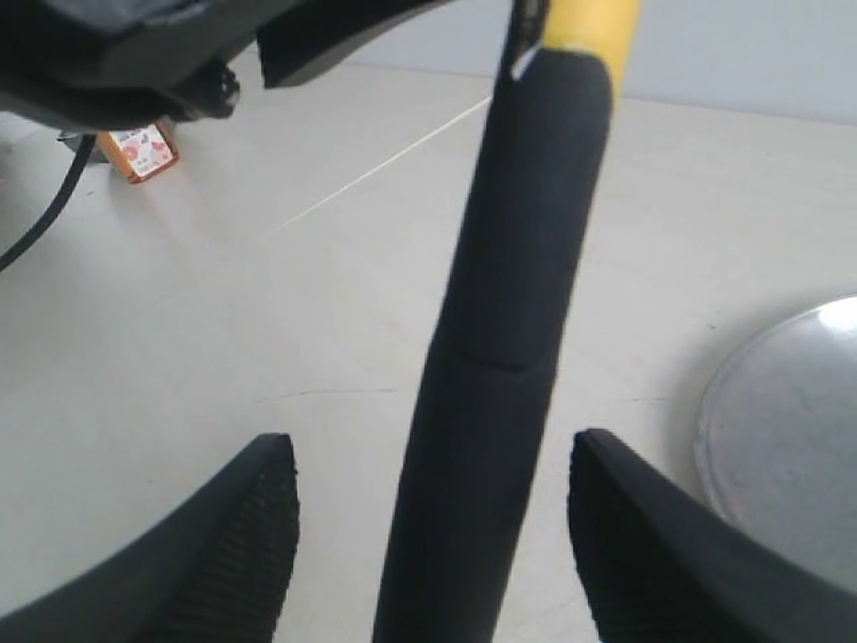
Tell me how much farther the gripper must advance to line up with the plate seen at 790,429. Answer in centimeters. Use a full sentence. The plate seen at 790,429 lies ahead of the gripper tips, along the gripper axis, by 16.5 cm.
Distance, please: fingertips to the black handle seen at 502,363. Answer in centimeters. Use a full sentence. The distance from the fingertips to the black handle seen at 502,363 is 4.2 cm.
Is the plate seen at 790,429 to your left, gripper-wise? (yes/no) no
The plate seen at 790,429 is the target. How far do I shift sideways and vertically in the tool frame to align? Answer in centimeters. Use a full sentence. In the end effector's frame, pointing the fingers straight at the plate seen at 790,429 calls for a shift of 16.9 cm right and 9.2 cm down.
